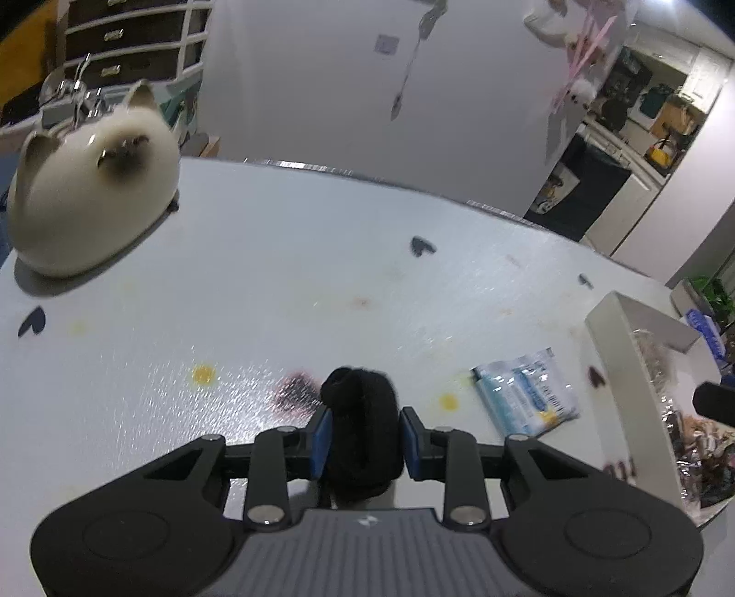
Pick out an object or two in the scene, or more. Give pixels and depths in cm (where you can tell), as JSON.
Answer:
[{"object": "cream cat-shaped ceramic pot", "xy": [92, 193], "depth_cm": 16.5}, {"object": "black fuzzy soft ball", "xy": [360, 413]}]

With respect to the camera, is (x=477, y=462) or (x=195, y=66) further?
(x=195, y=66)

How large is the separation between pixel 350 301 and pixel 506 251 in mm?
220

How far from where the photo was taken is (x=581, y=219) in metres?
1.185

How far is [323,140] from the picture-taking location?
0.873 m

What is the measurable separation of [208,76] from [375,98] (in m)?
0.473

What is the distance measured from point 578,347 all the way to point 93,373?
422mm

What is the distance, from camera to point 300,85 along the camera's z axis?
728mm

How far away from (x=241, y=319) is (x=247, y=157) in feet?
2.929

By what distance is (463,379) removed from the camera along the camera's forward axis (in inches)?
9.63

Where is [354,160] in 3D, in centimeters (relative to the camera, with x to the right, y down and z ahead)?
(-3.7, -52.7, 93.3)

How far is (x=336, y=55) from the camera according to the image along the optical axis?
66.6cm

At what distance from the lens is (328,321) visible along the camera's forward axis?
241 mm

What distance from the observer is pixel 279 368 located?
0.210 m

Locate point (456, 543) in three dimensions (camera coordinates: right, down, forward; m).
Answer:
(0.015, 0.036, 0.049)

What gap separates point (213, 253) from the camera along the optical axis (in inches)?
9.83

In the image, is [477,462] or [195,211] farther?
[195,211]

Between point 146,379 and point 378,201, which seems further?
point 378,201
